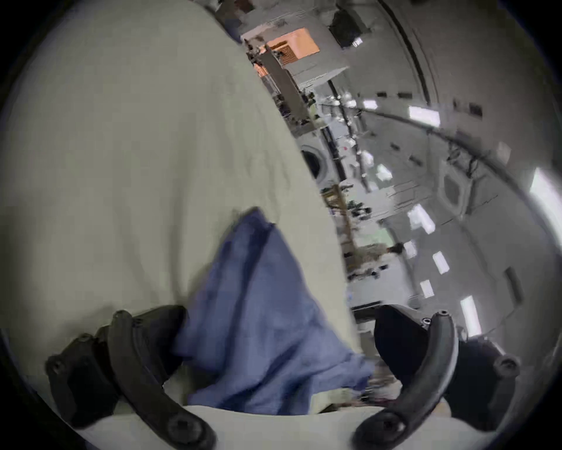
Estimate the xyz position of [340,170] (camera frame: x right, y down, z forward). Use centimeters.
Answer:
(56.5, -52.6, 147.3)

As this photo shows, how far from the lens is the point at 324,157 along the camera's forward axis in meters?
1.401

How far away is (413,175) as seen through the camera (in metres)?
5.699

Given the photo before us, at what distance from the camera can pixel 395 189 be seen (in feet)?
19.722

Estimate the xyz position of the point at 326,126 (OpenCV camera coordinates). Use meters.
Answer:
(0.393, -0.854, 1.246)

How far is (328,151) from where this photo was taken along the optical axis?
4.437 feet

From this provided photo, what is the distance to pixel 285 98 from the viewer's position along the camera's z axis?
1.166 meters

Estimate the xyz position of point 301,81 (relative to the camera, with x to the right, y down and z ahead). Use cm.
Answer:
(68.2, -492.5, 427.3)

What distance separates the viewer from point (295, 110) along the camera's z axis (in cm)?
123.3

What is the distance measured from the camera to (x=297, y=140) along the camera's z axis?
1332mm

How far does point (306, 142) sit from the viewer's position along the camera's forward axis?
1.330 metres

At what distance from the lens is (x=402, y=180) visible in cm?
602.6
